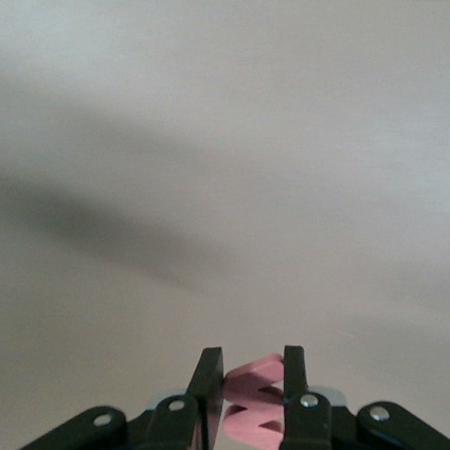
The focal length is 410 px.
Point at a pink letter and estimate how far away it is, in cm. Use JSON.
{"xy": [254, 407], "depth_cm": 15.0}
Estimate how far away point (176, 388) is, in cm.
38.8
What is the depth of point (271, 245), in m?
0.367
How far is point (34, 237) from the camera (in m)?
0.362
